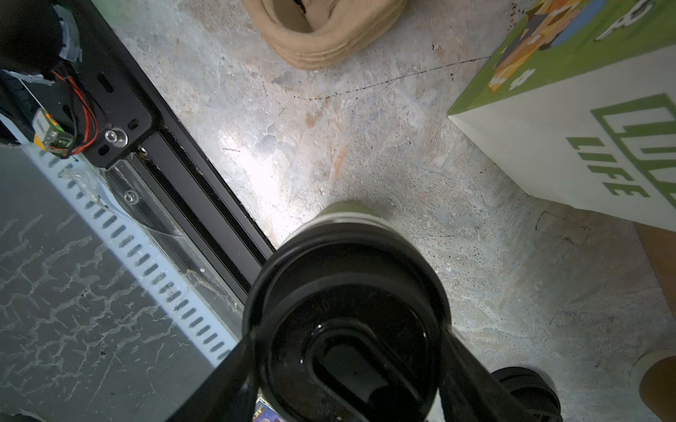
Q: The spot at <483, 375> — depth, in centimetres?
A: Looks like 6.4 cm.
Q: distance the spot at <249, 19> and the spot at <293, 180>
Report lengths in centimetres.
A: I get 12.9 cm.
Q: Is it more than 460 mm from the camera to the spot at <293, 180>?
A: nope
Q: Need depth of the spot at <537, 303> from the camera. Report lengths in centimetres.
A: Looks like 24.9 cm.
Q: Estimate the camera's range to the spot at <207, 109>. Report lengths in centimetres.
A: The depth is 21.0 cm.
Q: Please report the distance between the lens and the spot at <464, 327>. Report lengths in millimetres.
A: Looks like 253 mm.
